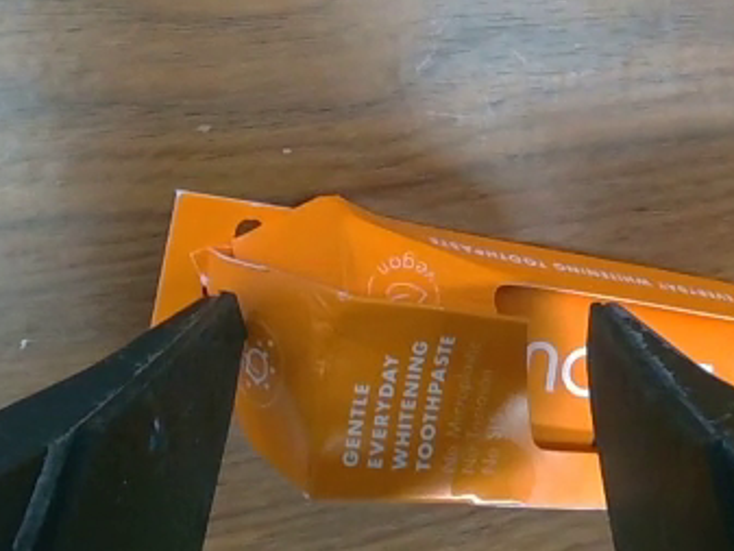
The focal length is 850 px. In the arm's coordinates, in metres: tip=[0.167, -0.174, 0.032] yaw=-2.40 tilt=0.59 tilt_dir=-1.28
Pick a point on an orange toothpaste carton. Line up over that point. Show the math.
Orange toothpaste carton: pixel (412, 366)
Spot straight below the gripper: (411, 318)
Offset right in the picture ≈ -0.003 m
Offset up in the picture ≈ -0.003 m
Picture right, in the arm's axes = (cos(yaw), sin(yaw)) = (cos(-2.40), sin(-2.40)) = (-0.737, -0.675)
Picture up, in the arm's axes = (-sin(yaw), cos(yaw)) = (0.675, -0.737)
Move = offset right × picture right + offset up × picture up = -0.003 × (-0.737, -0.675) + (-0.003) × (0.675, -0.737) = (0.000, 0.004) m
Target = tip + move = (0.167, -0.174) + (0.000, 0.004) = (0.167, -0.170) m
Distance to move = √(0.000² + 0.004²) = 0.004 m
Already lined up (within 0.02 m)? 0.004 < 0.02, so yes
